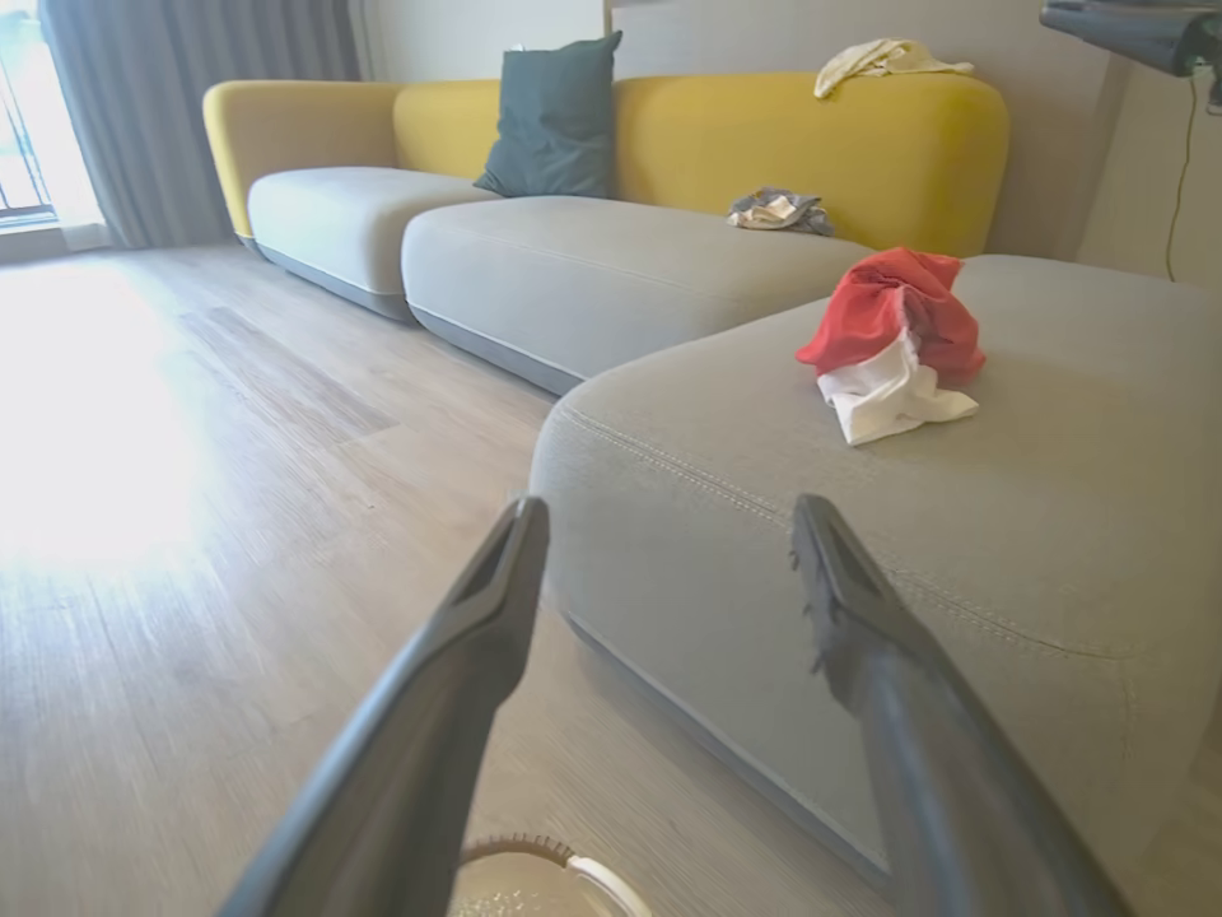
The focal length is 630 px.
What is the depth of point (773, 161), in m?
1.373
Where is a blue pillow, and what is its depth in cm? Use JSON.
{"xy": [554, 148], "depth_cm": 162.0}
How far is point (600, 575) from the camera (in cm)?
59.3
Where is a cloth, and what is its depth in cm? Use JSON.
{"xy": [892, 348], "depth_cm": 47.5}
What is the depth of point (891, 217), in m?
1.242
